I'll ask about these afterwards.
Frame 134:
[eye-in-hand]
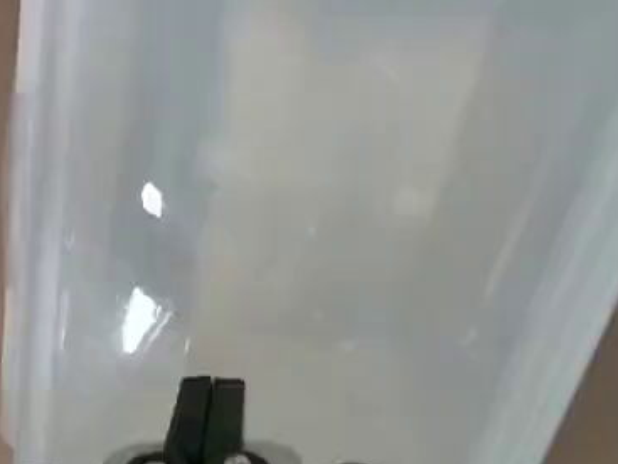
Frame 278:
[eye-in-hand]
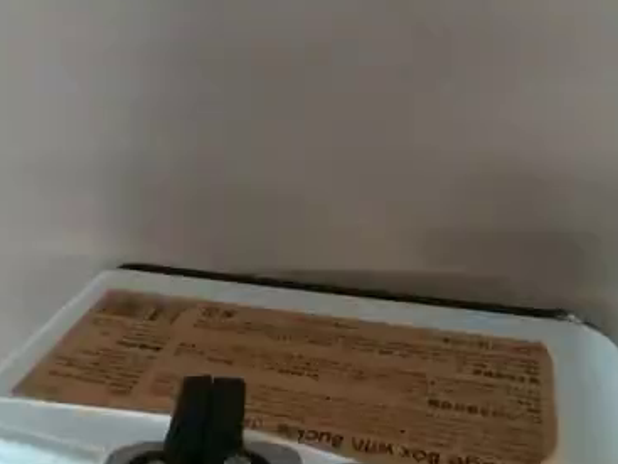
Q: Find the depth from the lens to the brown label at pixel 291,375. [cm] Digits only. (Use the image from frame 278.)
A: 20.0
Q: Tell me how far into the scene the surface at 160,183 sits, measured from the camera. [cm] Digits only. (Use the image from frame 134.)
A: 28.1
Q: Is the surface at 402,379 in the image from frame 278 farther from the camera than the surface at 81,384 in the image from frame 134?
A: No
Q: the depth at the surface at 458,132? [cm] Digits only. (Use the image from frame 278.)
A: 20.3
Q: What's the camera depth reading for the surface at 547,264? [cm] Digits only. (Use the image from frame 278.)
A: 21.9
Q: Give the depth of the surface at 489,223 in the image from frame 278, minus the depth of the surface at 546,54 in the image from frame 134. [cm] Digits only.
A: -4.9
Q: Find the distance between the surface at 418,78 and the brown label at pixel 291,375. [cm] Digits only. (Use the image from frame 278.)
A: 9.7
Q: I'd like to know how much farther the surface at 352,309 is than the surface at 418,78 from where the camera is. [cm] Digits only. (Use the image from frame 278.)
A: 3.6
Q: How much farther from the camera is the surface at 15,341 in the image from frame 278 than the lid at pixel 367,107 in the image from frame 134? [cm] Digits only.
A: 4.7
